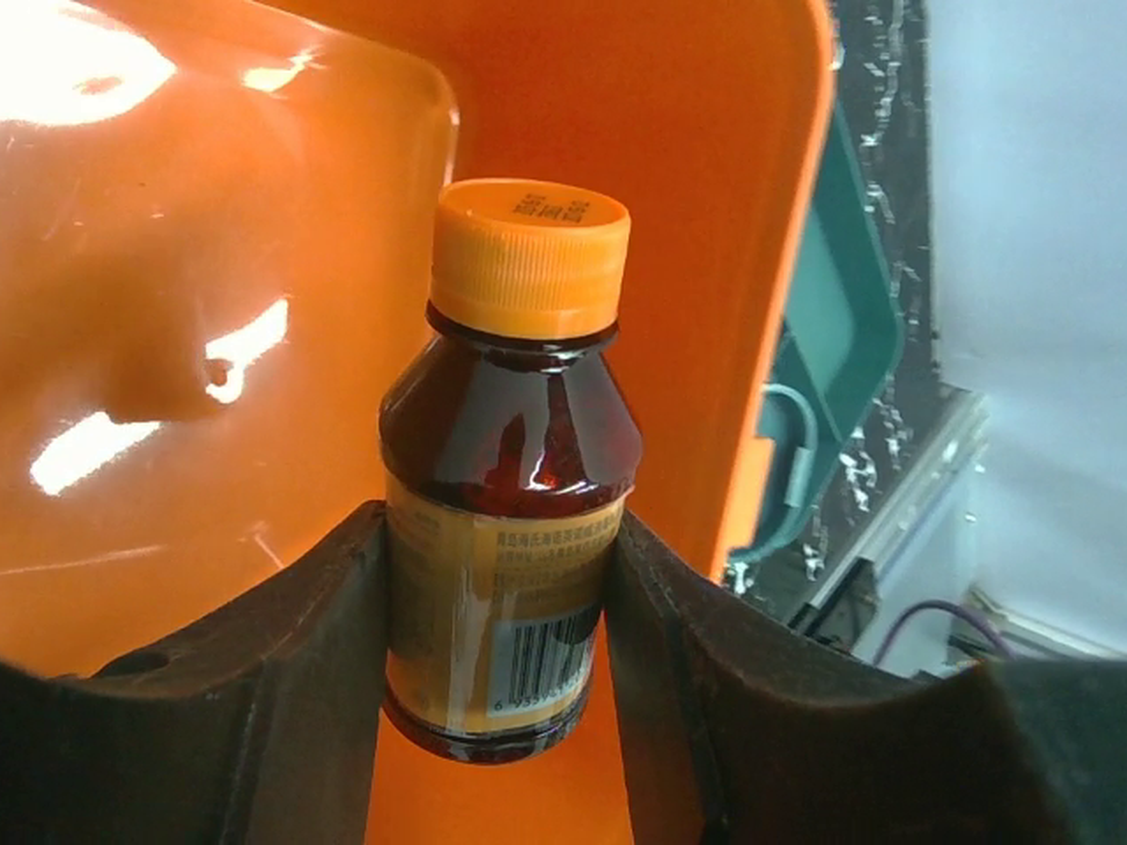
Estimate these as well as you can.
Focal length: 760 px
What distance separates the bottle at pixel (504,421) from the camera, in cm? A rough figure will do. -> Approximately 11 cm.
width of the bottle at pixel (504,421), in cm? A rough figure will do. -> Approximately 4 cm.
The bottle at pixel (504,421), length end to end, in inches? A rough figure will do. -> Approximately 4 in.
